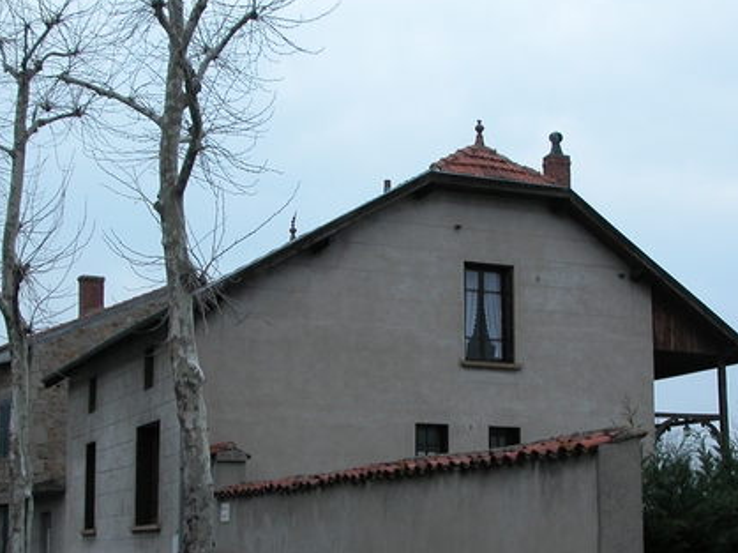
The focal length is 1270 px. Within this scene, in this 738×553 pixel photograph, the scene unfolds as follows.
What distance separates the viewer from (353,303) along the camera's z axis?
22621 millimetres

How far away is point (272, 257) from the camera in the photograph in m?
21.6

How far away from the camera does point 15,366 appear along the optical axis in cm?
1856

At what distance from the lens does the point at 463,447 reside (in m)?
22.9

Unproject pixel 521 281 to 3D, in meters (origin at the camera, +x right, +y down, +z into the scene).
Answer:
(2.89, 0.10, 23.97)

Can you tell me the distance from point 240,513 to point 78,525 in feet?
34.3

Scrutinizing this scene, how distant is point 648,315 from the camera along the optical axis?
25.0 m

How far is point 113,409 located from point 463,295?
7.82 m

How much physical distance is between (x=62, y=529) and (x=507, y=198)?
13663 millimetres

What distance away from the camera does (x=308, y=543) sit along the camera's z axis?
55.7ft

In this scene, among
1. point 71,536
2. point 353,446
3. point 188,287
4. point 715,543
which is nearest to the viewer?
point 715,543

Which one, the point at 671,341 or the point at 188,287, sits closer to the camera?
the point at 188,287

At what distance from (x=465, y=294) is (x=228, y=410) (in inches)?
203

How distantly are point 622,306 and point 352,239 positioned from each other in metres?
5.76

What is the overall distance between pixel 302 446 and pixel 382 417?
161 centimetres

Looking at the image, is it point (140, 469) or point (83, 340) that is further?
point (83, 340)

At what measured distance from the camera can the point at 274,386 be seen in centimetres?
2166

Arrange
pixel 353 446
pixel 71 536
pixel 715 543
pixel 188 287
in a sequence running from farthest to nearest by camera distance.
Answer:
pixel 71 536, pixel 353 446, pixel 188 287, pixel 715 543

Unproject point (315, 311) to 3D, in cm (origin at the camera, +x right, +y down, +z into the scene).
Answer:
(-94, 62, 2228)

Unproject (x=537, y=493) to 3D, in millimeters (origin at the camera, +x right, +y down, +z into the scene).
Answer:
(1652, 2127, 12329)

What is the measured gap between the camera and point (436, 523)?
1406cm

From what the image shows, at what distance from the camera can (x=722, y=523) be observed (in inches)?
473
